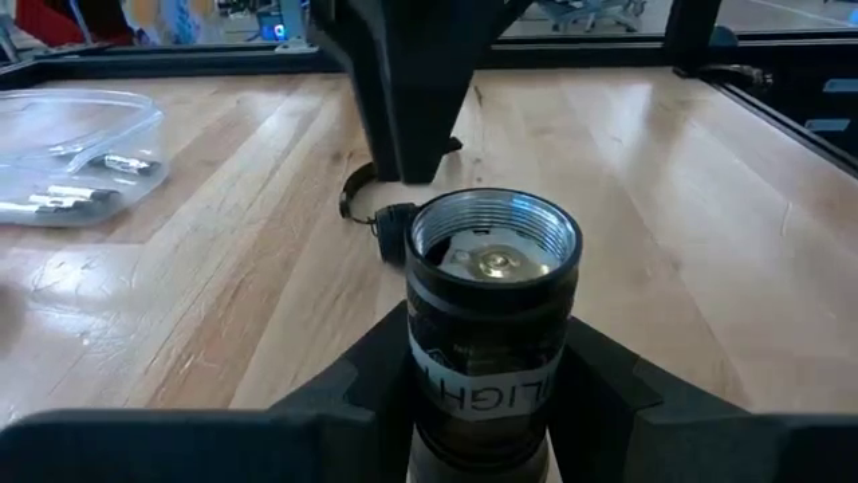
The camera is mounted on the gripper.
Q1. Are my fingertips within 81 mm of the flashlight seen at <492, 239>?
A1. yes

